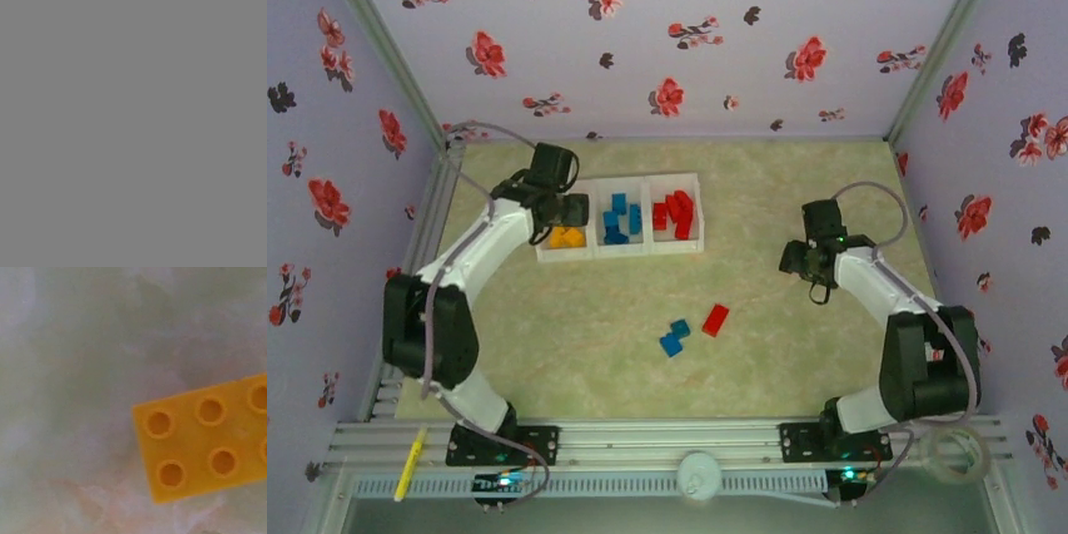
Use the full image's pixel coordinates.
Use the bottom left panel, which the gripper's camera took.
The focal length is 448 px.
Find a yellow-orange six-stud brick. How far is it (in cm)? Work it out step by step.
Pixel: (219, 436)
Opposite edges: (206, 388), (229, 487)
Size in pixels = √((229 − 206)² + (487 − 388)²) = 102 px
Real size ≈ 3.1 cm
Distance from the camera = focal length × real size / size in pixels = 448 × 3.1 / 102 = 13.6 cm
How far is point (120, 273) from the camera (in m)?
0.160
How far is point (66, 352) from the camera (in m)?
0.162
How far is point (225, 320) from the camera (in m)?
0.157
